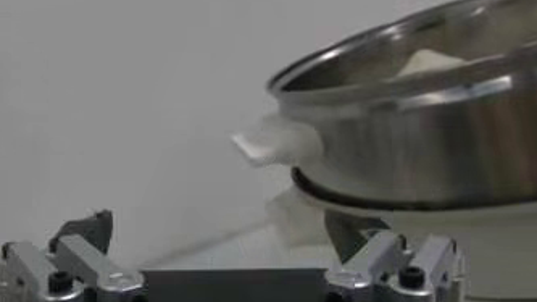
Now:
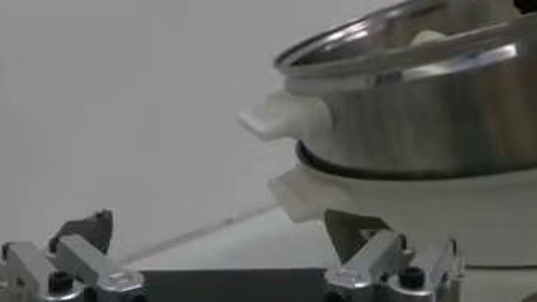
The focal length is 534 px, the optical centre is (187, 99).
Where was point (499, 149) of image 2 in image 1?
[493, 181]
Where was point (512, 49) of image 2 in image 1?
[507, 80]
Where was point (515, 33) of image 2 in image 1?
[510, 64]
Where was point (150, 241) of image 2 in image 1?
[150, 254]
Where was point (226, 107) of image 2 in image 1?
[226, 120]
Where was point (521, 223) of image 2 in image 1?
[517, 256]
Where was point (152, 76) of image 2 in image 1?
[152, 89]
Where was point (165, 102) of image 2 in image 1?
[165, 115]
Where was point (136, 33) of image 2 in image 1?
[135, 46]
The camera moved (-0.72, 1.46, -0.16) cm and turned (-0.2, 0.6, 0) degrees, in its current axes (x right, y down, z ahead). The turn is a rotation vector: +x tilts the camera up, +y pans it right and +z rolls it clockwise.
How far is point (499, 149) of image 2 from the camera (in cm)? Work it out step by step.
In image 1: (493, 181)
Lens distortion: small
With the camera's turn undone = (493, 181) rotated by (0.2, -0.6, 0) degrees = (485, 179)
Shift in y = 179 - 149 = 30 px
Pixels from centre = 179 - 99 = 80 px
Depth = (focal length * move down - pixels from centre * move ahead) / shift = (534 * 1.46 - 80 * (-0.16)) / 30 = (779.64 - (-12.8)) / 30 = 792.44 / 30 = 26.4 cm
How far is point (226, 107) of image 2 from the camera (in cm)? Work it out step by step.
In image 1: (226, 120)
Lens distortion: small
With the camera's turn undone = (226, 120) rotated by (0.2, -0.6, 0) degrees = (220, 118)
Shift in y = 118 - 107 = 11 px
Pixels from centre = 118 - 99 = 19 px
Depth = (focal length * move down - pixels from centre * move ahead) / shift = (534 * 1.46 - 19 * (-0.16)) / 11 = (779.64 - (-3.04)) / 11 = 782.68 / 11 = 71.2 cm
